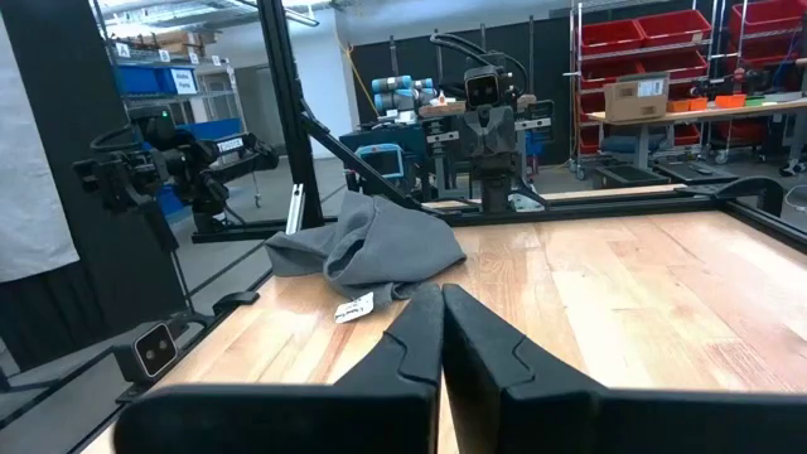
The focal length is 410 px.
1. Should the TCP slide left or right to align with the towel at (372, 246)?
left
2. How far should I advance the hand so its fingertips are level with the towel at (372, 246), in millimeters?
around 391 millimeters
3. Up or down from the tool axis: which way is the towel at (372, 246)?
down
